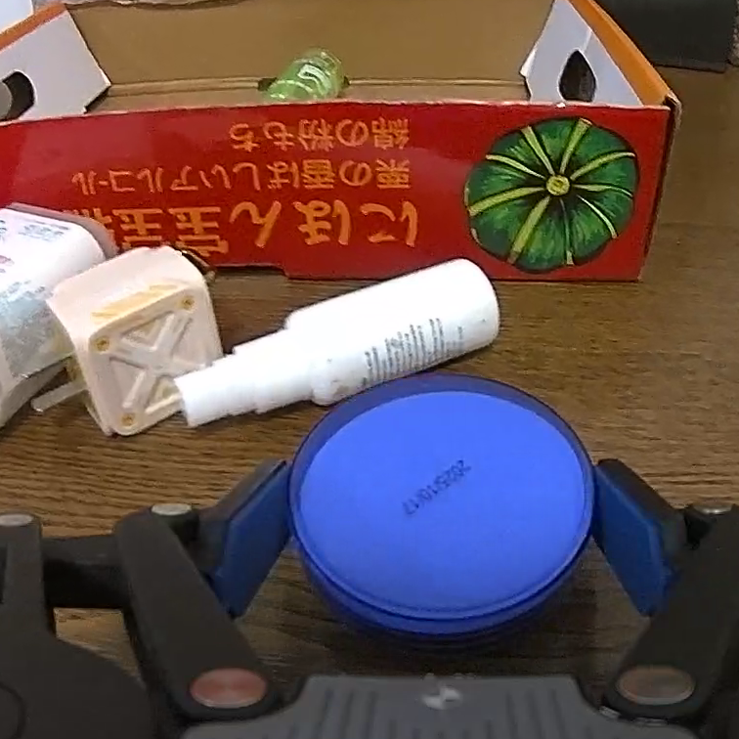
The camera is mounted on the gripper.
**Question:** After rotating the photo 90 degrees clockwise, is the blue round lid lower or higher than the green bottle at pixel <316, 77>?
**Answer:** lower

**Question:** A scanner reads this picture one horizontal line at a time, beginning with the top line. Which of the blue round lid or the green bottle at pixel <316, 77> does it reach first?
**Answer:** the green bottle

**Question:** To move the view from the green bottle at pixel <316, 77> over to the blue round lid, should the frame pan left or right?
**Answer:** right

